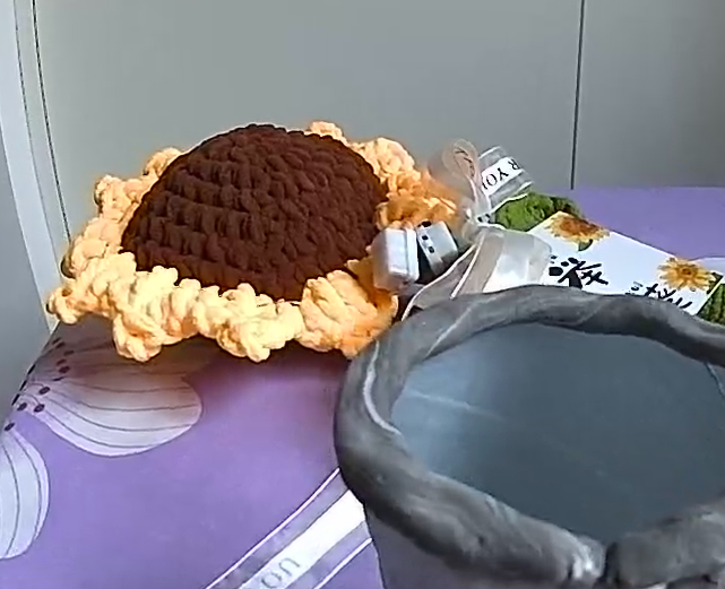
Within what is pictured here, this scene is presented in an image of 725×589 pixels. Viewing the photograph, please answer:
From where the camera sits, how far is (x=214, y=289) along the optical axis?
28.2cm

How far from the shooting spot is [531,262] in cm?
24.6

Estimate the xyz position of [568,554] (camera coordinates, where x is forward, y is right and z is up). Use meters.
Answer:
(0.067, 0.021, -0.027)

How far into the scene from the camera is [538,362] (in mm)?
115

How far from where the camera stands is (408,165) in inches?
14.95

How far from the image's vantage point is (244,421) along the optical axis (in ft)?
0.88

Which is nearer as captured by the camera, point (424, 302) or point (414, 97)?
point (424, 302)

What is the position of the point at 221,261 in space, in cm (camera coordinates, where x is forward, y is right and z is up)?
(28.7, -5.9, 1.5)

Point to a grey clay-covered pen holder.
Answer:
(569, 548)

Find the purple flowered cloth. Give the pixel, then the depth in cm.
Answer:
(173, 503), 22.9 cm

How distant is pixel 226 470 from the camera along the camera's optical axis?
241mm

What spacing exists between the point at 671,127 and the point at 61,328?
0.60 meters

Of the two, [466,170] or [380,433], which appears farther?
[466,170]

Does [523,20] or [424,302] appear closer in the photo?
[424,302]

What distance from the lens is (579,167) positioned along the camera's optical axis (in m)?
0.68

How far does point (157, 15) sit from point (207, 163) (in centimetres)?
35.6

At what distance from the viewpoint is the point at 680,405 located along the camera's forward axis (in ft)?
0.33

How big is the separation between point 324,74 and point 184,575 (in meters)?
0.51

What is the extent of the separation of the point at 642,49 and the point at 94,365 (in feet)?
1.89

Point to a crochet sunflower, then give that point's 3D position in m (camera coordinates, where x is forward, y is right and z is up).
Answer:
(252, 232), at (0.287, -0.046, 0.026)
